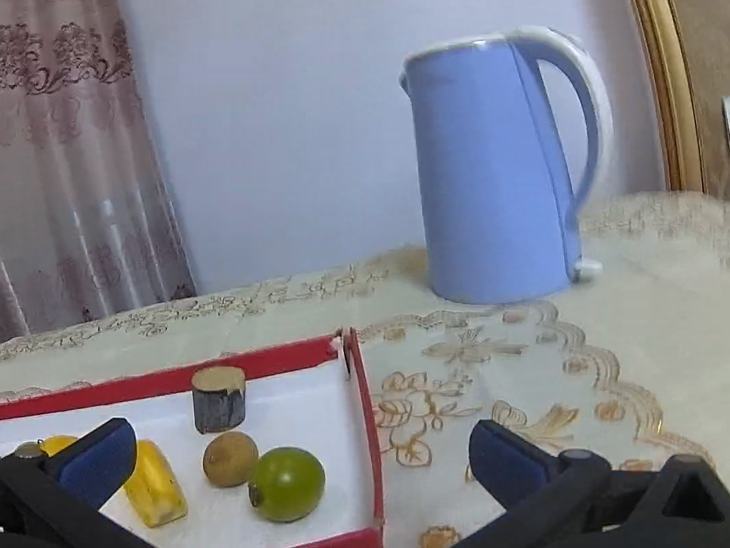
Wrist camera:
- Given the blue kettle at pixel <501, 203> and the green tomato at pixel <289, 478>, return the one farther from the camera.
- the blue kettle
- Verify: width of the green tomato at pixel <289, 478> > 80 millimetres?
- no
